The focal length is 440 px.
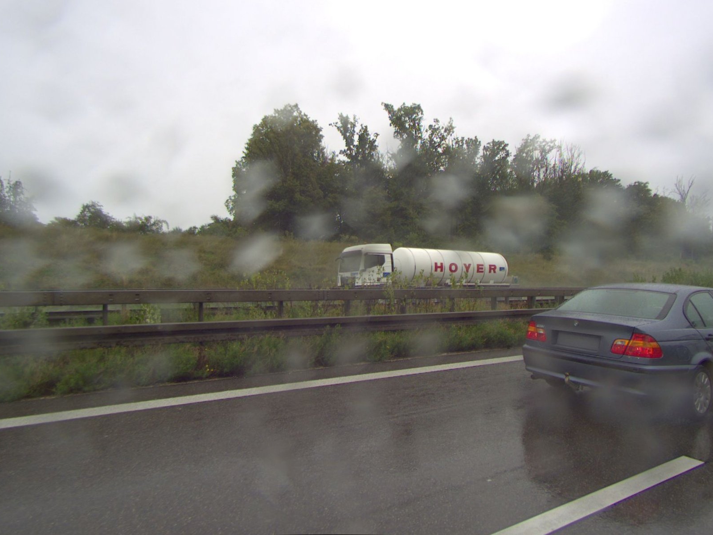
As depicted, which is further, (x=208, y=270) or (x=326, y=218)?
(x=326, y=218)

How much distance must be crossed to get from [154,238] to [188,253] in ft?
11.6

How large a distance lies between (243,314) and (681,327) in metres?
5.91

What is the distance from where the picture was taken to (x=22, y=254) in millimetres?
27153

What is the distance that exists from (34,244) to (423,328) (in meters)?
30.2

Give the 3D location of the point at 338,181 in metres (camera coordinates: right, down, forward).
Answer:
(-2.29, -10.64, 56.38)

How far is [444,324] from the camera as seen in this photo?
9.01 m

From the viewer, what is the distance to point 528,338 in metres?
5.08

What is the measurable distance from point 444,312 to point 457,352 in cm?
80

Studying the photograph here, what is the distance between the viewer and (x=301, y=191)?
188 feet

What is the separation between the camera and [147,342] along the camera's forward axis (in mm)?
5908

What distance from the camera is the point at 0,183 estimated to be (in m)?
51.1

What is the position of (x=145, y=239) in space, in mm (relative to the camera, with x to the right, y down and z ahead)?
(-16427, -2091, 33285)

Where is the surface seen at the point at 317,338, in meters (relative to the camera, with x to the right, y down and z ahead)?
(-0.66, 1.13, 7.26)

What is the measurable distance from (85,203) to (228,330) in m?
53.6

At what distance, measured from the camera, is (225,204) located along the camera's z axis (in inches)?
2448

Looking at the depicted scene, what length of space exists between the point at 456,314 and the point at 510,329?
3829 mm

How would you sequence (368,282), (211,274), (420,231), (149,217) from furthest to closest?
(420,231) > (149,217) > (211,274) > (368,282)

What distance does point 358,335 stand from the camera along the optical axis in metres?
7.49

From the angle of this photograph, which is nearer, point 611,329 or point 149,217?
point 611,329

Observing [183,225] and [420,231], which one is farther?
[420,231]

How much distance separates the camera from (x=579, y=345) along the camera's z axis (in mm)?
4733

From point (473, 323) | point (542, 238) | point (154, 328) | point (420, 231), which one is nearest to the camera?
point (154, 328)
